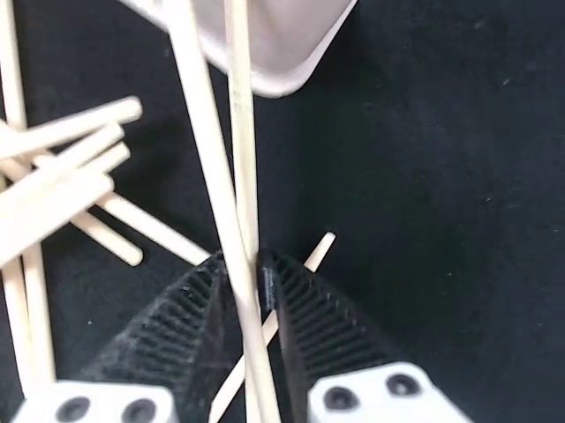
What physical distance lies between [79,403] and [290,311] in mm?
51

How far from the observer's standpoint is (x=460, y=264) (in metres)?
0.17

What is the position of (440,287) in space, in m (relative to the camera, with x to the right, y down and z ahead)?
(0.068, 0.034, 0.168)

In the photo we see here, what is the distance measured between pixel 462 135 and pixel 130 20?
0.14 meters

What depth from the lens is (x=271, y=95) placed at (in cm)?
15.6

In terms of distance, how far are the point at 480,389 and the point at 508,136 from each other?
0.11 meters

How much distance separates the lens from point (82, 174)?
4.97 inches

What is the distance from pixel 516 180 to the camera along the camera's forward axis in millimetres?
176

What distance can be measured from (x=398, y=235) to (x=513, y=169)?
61 mm

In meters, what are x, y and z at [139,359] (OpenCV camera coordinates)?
(-0.030, 0.033, 0.086)

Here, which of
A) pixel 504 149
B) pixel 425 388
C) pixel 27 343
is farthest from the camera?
pixel 504 149

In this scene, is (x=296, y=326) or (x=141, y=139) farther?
(x=141, y=139)

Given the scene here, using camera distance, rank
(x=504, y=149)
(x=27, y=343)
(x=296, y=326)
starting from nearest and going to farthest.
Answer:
(x=296, y=326)
(x=27, y=343)
(x=504, y=149)

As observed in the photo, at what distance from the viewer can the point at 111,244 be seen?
14.1 centimetres

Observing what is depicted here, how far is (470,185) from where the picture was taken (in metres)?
0.17

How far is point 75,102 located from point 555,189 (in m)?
0.20

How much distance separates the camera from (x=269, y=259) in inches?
4.93

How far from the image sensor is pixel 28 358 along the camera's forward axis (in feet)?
0.45

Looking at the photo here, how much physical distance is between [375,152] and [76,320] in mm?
129

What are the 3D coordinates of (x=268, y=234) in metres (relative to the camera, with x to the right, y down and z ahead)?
(-0.003, 0.011, 0.156)

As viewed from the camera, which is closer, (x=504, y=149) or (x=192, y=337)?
(x=192, y=337)

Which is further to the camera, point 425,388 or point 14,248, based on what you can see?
point 14,248

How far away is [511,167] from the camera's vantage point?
0.576 feet
